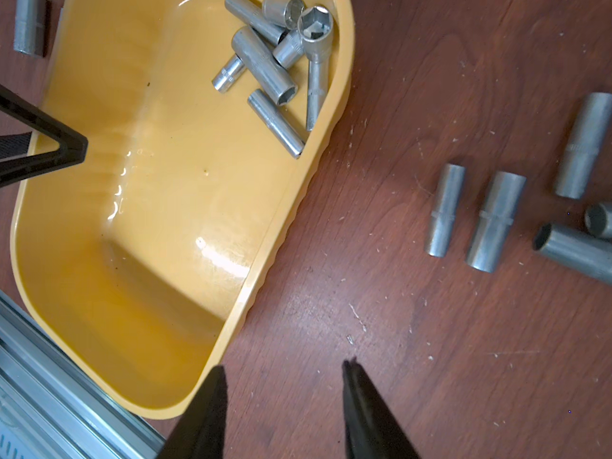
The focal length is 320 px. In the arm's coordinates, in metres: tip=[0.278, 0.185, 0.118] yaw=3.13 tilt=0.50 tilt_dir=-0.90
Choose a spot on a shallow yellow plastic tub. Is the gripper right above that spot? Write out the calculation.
Shallow yellow plastic tub: at (150, 232)
Spot straight below the gripper: (351, 278)
Offset right in the picture ≈ -0.152 m
Offset up in the picture ≈ 0.018 m
Picture right, in the arm's axes = (cos(yaw), sin(yaw)) = (cos(3.13), sin(3.13)) = (-1.000, 0.012)
Picture up, in the arm's axes = (-sin(yaw), cos(yaw)) = (-0.012, -1.000)
Move = offset right × picture right + offset up × picture up = -0.152 × (-1.000, 0.012) + 0.018 × (-0.012, -1.000) = (0.152, -0.020) m
Target = tip + move = (0.278, 0.185) + (0.152, -0.020) = (0.430, 0.165) m
Distance to move = √(0.152² + (-0.020)²) = 0.153 m
Lined up (within 0.02 m)? 0.153 ≥ 0.02, so no
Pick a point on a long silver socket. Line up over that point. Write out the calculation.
Long silver socket: at (591, 256)
Spot straight below the gripper: (351, 278)
Offset right in the picture ≈ 0.110 m
Offset up in the picture ≈ 0.026 m
Picture right, in the arm's axes = (cos(yaw), sin(yaw)) = (cos(3.13), sin(3.13)) = (-1.000, 0.012)
Picture up, in the arm's axes = (-sin(yaw), cos(yaw)) = (-0.012, -1.000)
Move = offset right × picture right + offset up × picture up = 0.110 × (-1.000, 0.012) + 0.026 × (-0.012, -1.000) = (-0.110, -0.025) m
Target = tip + move = (0.278, 0.185) + (-0.110, -0.025) = (0.168, 0.160) m
Distance to move = √((-0.110)² + (-0.025)²) = 0.113 m
Lined up before moving (within 0.02 m)? 0.113 ≥ 0.02, so no
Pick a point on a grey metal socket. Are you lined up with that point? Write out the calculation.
Grey metal socket: at (595, 115)
Spot straight below the gripper: (351, 278)
Offset right in the picture ≈ 0.109 m
Offset up in the picture ≈ 0.084 m
Picture right, in the arm's axes = (cos(yaw), sin(yaw)) = (cos(3.13), sin(3.13)) = (-1.000, 0.012)
Picture up, in the arm's axes = (-sin(yaw), cos(yaw)) = (-0.012, -1.000)
Move = offset right × picture right + offset up × picture up = 0.109 × (-1.000, 0.012) + 0.084 × (-0.012, -1.000) = (-0.110, -0.083) m
Target = tip + move = (0.278, 0.185) + (-0.110, -0.083) = (0.168, 0.102) m
Distance to move = √((-0.110)² + (-0.083)²) = 0.138 m
Lined up (within 0.02 m)? 0.138 ≥ 0.02, so no
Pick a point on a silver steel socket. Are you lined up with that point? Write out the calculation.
Silver steel socket: at (452, 173)
Spot straight below the gripper: (351, 278)
Offset right in the picture ≈ 0.052 m
Offset up in the picture ≈ 0.061 m
Picture right, in the arm's axes = (cos(yaw), sin(yaw)) = (cos(3.13), sin(3.13)) = (-1.000, 0.012)
Picture up, in the arm's axes = (-sin(yaw), cos(yaw)) = (-0.012, -1.000)
Move = offset right × picture right + offset up × picture up = 0.052 × (-1.000, 0.012) + 0.061 × (-0.012, -1.000) = (-0.053, -0.060) m
Target = tip + move = (0.278, 0.185) + (-0.053, -0.060) = (0.225, 0.125) m
Distance to move = √((-0.053)² + (-0.060)²) = 0.080 m
Lined up (within 0.02 m)? 0.080 ≥ 0.02, so no
